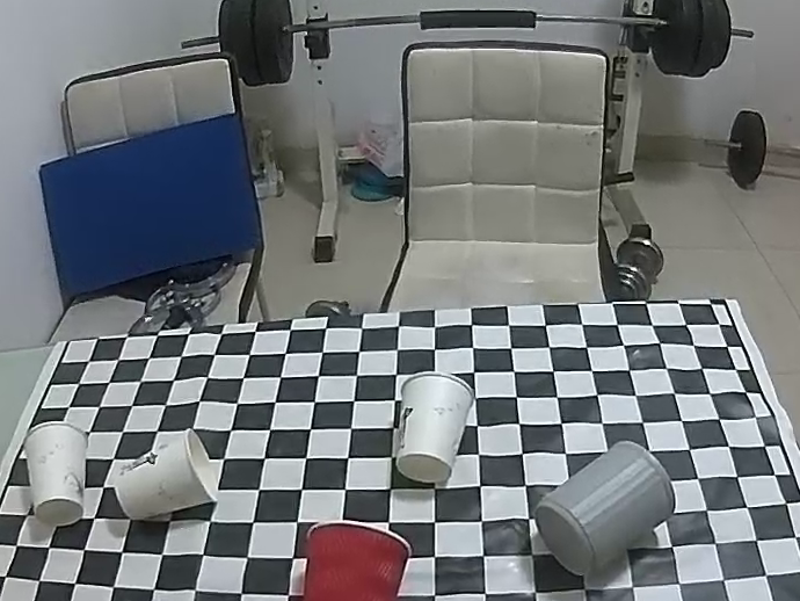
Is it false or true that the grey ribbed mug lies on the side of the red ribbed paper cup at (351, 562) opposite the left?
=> true
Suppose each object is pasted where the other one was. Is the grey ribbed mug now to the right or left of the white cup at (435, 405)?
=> left
